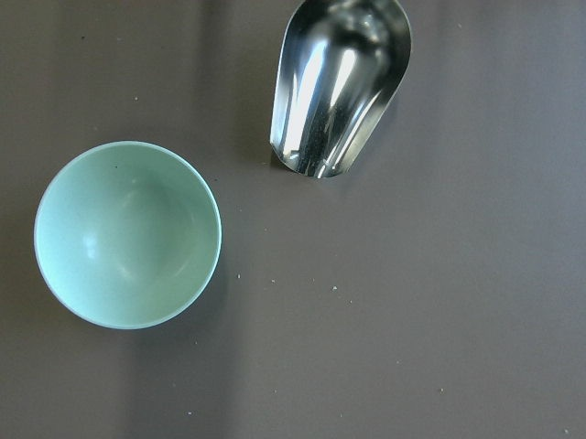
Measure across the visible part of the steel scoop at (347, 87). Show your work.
Real size ≈ 9.2 cm
Edges: (277, 75), (393, 95)
Size in the image = sqrt((393 - 277)^2 + (95 - 75)^2) = 118 px
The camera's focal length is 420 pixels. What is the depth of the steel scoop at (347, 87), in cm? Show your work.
Depth = focal length * real size / size in the image = 420 * 9.2 / 118 = 32.7 cm
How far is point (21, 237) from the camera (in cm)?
35.9
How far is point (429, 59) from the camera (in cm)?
35.7
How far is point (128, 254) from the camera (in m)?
0.354
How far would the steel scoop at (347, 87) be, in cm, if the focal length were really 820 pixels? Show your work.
Depth = focal length * real size / size in the image = 820 * 9.2 / 118 = 63.9 cm
